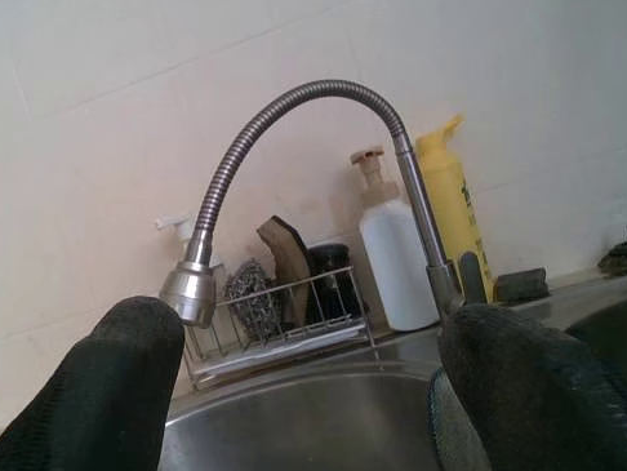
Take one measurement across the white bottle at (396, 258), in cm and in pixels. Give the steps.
Real span: about 18.7 cm
Edge pixels: (365, 149), (417, 328)
Apparent span = sqrt((417 - 365)^2 + (328 - 149)^2) = 186 px
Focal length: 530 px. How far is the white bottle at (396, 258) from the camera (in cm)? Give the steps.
Depth = focal length * real span / apparent span = 530 * 18.7 / 186 = 53.3 cm
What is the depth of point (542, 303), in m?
0.503
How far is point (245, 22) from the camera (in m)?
0.579
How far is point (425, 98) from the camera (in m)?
0.559
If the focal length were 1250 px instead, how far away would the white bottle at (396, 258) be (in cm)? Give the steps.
Depth = focal length * real span / apparent span = 1250 * 18.7 / 186 = 125.7 cm
